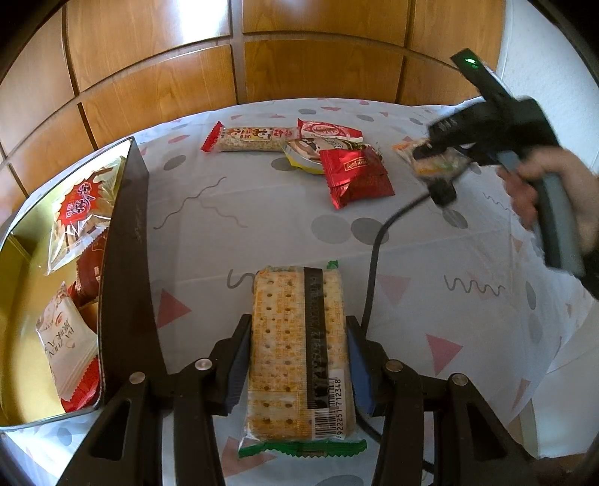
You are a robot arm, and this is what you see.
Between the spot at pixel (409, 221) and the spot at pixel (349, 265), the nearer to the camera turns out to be the spot at pixel (349, 265).
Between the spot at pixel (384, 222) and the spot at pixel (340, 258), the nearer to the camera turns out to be the spot at pixel (340, 258).
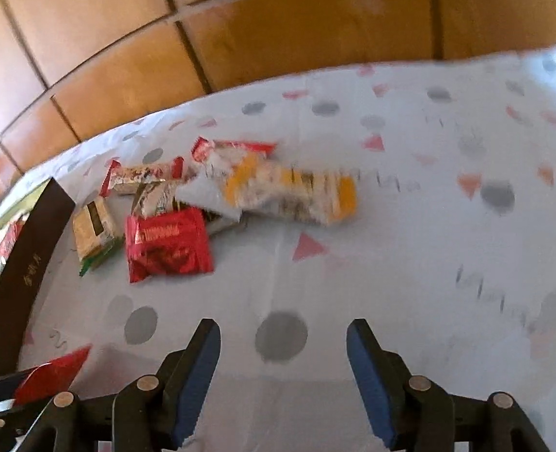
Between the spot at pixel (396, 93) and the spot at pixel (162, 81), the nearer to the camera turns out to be the spot at pixel (396, 93).
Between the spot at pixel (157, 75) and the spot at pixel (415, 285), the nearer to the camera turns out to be the spot at pixel (415, 285).
